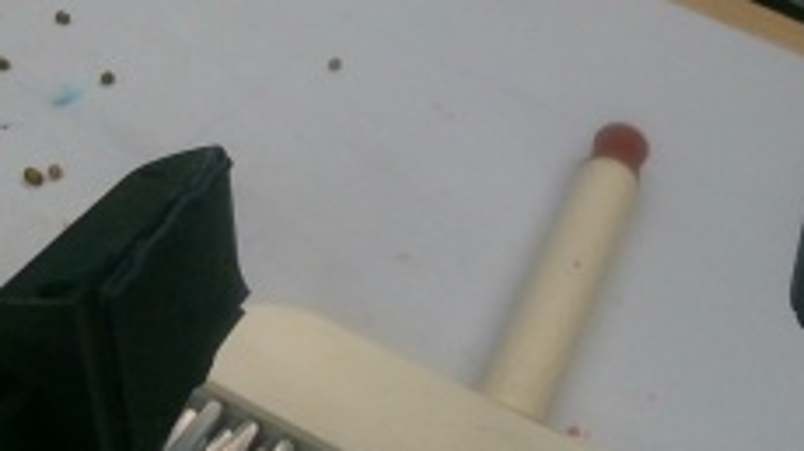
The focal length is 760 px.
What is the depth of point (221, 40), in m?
0.307
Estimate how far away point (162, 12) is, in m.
0.312
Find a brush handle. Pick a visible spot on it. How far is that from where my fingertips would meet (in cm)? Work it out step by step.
Where the fingertips would meet: at (516, 211), depth ≈ 11.2 cm
Brush handle: at (547, 316), depth ≈ 23.0 cm
Ahead = object depth - fingertip depth = 23.0 - 11.2 = 11.8 cm
Right of the fingertips ≈ 1.8 cm
Down from the fingertips ≈ 3.8 cm
Total distance = √(ahead² + right² + down²) = √(11.8² + 1.8² + 3.8²) = 12.5 cm
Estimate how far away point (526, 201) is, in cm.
28.3
